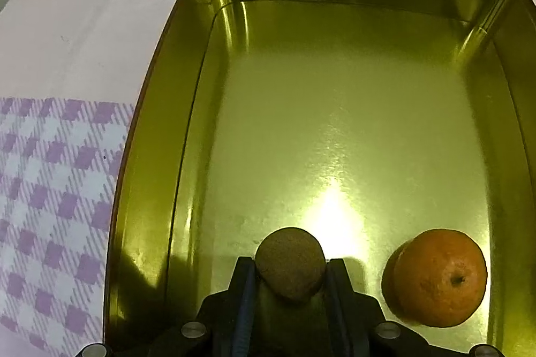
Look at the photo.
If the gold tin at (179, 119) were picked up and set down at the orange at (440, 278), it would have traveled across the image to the right.
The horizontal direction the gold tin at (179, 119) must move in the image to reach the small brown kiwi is right.
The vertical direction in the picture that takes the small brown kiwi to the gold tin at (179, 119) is up.
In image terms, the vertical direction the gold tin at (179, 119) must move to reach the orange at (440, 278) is down.
